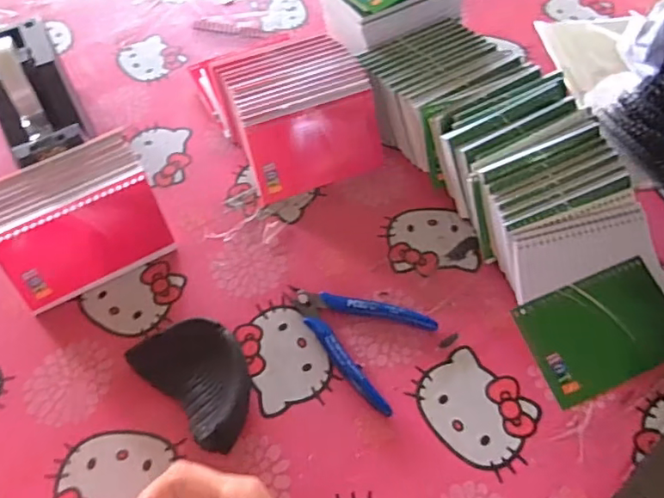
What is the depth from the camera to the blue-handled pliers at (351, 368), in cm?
43.7
